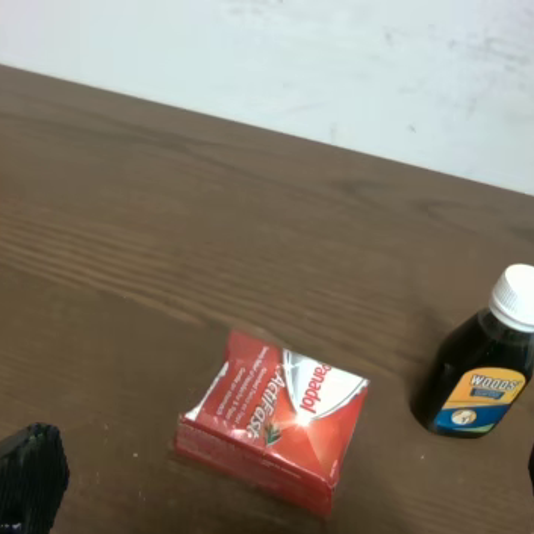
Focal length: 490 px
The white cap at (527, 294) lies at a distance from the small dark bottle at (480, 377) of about 0.055m.
